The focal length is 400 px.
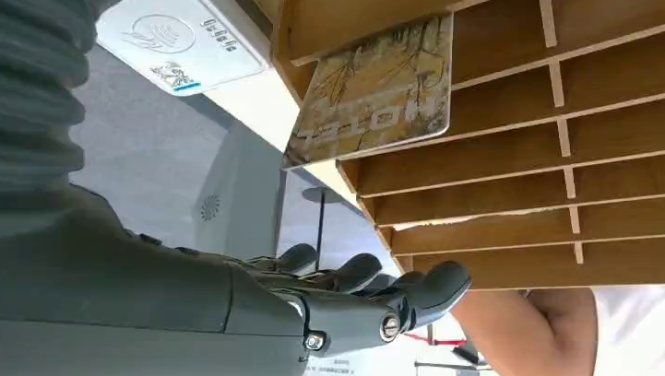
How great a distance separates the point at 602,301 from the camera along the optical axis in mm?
614

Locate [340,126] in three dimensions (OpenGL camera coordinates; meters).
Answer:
(0.003, 0.019, -0.122)

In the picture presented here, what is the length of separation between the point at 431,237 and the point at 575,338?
1.716 feet

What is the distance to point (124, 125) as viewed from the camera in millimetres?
1854

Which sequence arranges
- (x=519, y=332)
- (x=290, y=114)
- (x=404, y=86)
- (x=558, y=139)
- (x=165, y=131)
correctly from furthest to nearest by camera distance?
1. (x=165, y=131)
2. (x=519, y=332)
3. (x=290, y=114)
4. (x=558, y=139)
5. (x=404, y=86)

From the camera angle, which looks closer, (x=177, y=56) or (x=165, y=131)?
(x=177, y=56)

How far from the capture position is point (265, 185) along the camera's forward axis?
1462 mm

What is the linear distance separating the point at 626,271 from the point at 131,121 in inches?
77.32

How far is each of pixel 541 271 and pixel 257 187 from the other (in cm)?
127.6

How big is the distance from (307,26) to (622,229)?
17.4 centimetres

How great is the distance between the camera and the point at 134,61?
23.1 centimetres

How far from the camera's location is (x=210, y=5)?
191 millimetres

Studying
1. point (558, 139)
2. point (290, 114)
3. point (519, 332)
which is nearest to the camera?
point (558, 139)

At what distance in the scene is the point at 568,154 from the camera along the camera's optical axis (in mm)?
163

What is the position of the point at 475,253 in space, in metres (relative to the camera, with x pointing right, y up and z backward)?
(0.088, -0.040, -0.241)

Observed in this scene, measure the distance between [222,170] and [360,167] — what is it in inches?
49.90

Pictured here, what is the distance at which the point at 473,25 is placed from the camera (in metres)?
0.156

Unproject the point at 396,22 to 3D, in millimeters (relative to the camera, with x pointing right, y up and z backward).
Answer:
(23, 60, -142)

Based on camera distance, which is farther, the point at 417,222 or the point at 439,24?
the point at 417,222

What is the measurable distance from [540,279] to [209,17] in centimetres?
22.4

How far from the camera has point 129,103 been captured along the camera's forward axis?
1.694 metres

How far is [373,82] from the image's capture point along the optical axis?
0.427 feet

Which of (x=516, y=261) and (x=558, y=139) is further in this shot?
(x=516, y=261)
